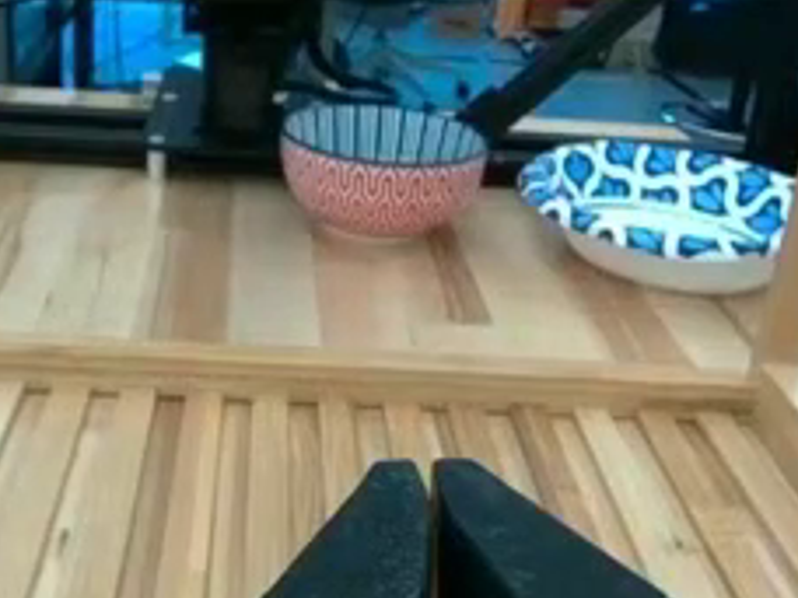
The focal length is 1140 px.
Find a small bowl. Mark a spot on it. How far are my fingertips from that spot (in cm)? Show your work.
Where the fingertips would meet: pixel (427, 513), depth: about 11.0 cm
Small bowl: pixel (386, 187), depth: about 61.3 cm
Ahead = object depth - fingertip depth = 61.3 - 11.0 = 50.3 cm
Right of the fingertips: about 2.5 cm
Down from the fingertips: about -8.8 cm
Distance = sqrt(ahead^2 + right^2 + down^2) = sqrt(50.3^2 + 2.5^2 + (-8.8)^2) = 51.1 cm
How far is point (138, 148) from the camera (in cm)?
74.2
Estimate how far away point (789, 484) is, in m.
0.45
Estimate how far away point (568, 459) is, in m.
0.45
